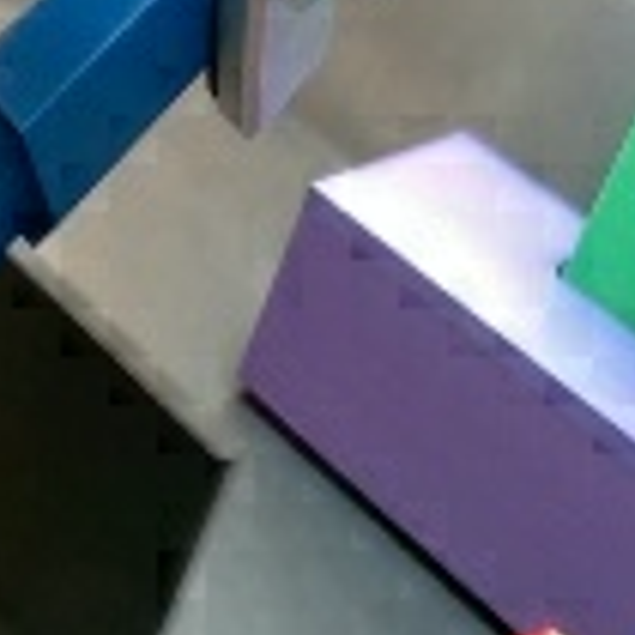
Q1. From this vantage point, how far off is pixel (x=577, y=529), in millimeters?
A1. roughly 256 millimeters

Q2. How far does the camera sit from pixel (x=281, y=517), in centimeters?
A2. roughly 25.0 centimeters

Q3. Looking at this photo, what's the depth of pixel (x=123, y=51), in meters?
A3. roughly 0.123 meters

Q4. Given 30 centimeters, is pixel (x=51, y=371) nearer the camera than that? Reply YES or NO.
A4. YES

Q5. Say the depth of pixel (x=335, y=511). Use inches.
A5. roughly 10.5 inches

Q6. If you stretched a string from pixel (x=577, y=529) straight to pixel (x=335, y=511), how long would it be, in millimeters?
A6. roughly 60 millimeters

